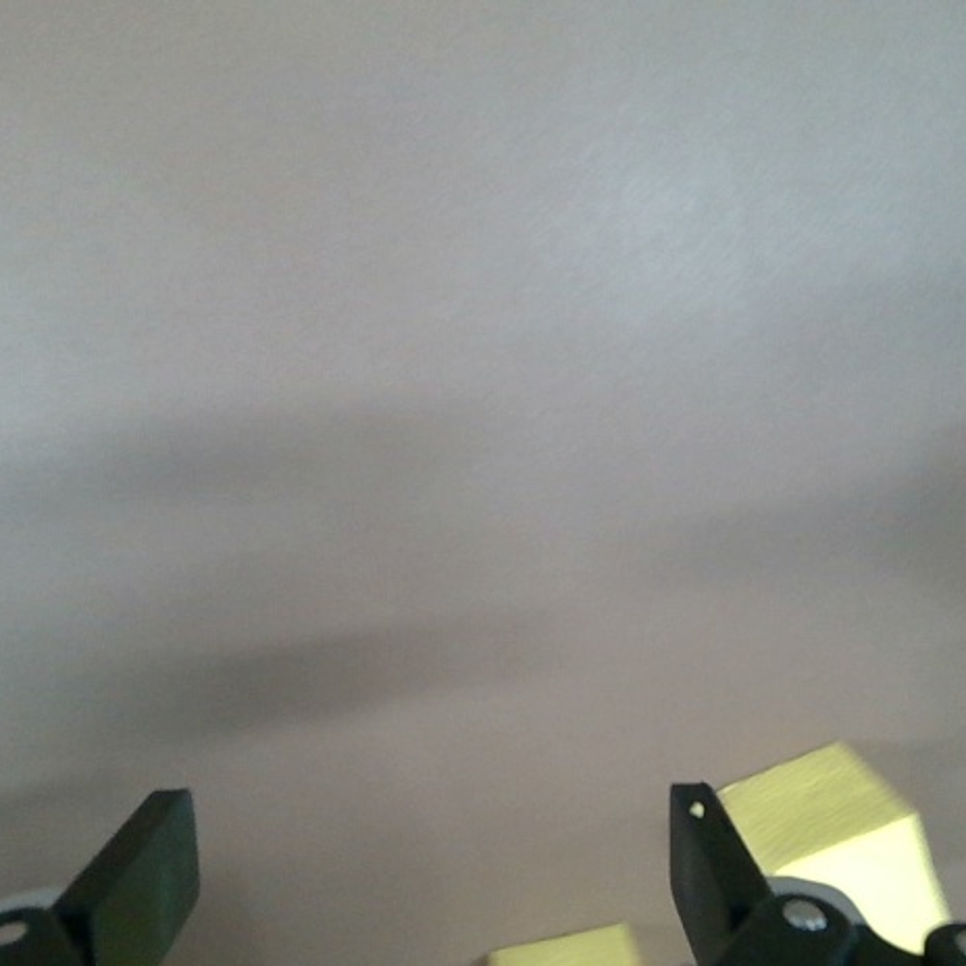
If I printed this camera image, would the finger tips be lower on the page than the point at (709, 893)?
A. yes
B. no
B.
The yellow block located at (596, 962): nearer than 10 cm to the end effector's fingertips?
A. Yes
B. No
B.
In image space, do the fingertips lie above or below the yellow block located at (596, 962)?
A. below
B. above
B.
